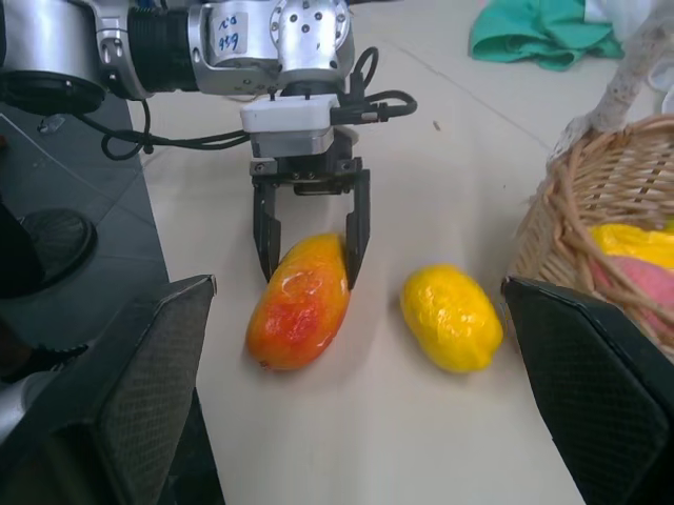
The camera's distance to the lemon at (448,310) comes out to 24.2cm.
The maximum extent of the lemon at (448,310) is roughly 6.9cm.
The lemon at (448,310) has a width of 4.9cm.
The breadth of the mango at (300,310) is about 5.1cm.
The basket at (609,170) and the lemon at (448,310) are 15.4cm apart.
